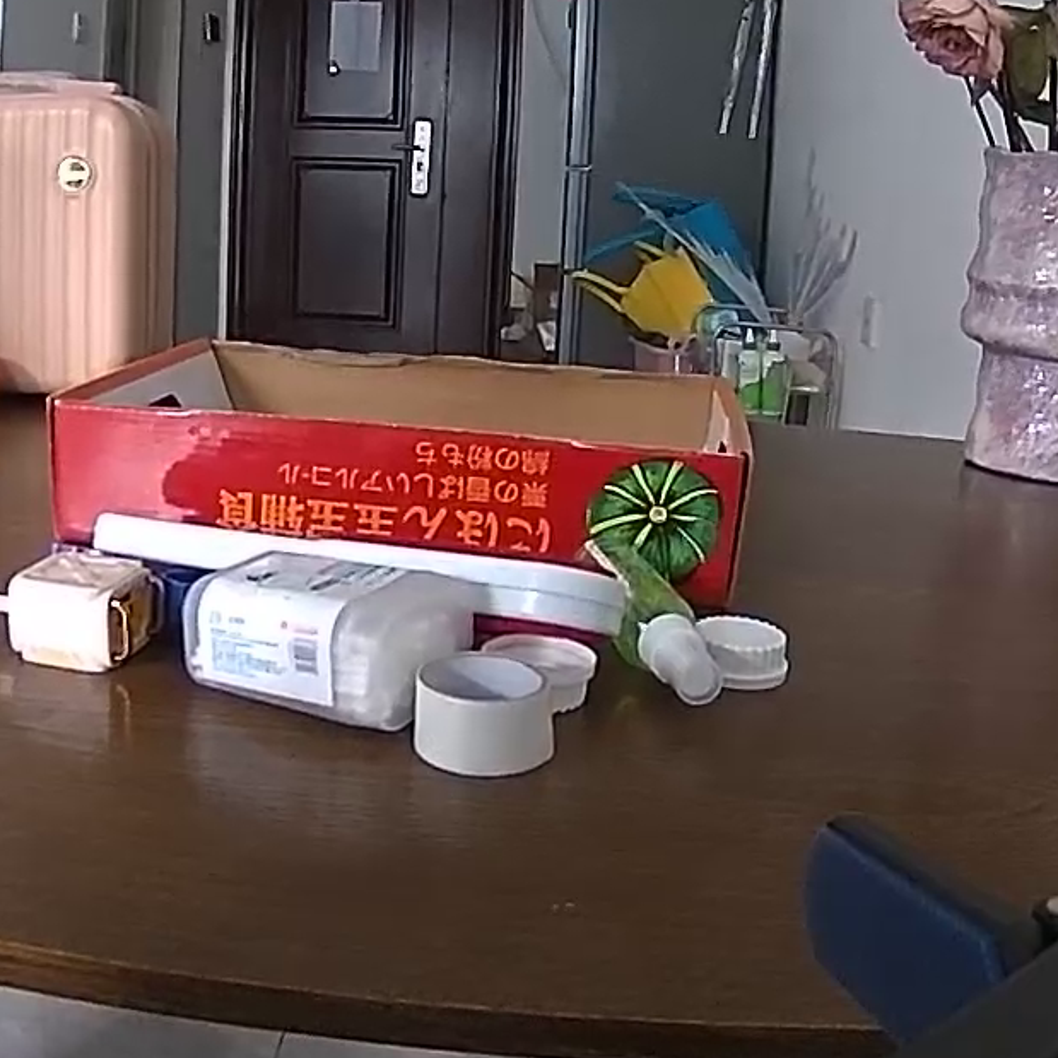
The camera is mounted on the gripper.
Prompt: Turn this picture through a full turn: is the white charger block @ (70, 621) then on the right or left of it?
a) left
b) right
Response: a

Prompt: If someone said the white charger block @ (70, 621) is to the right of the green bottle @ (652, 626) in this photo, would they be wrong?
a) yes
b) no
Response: a

